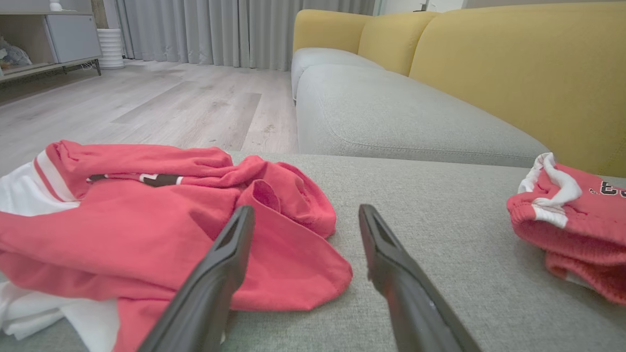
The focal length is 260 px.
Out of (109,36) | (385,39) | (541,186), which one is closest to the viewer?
(541,186)

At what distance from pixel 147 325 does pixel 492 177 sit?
37.8 cm

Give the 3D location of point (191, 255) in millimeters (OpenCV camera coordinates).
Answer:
(-59, 39, 122)

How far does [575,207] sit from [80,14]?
296.8 cm

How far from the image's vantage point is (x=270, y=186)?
18.6 centimetres

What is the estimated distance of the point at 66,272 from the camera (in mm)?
114

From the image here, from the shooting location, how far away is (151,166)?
0.185 metres

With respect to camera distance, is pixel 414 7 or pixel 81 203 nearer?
pixel 81 203

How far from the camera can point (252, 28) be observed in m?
3.164

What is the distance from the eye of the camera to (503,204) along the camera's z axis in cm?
26.6

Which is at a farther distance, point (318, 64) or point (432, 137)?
point (318, 64)

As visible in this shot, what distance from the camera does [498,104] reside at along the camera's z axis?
856mm

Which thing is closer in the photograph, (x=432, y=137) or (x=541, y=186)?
(x=541, y=186)

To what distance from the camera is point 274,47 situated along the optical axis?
3.284 metres

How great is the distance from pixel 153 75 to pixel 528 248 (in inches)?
115.16

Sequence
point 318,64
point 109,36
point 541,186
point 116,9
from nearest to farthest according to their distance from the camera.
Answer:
point 541,186 → point 318,64 → point 109,36 → point 116,9

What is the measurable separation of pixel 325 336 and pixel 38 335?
15.0cm

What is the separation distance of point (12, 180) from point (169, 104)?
172.3 cm

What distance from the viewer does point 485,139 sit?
1.900ft

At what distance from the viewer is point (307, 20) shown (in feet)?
8.208

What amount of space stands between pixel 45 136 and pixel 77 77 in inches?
54.62

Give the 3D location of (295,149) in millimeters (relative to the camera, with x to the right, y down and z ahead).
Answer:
(-85, -129, 1286)

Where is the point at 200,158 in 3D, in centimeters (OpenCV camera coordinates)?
(-9.1, -1.4, 21.0)
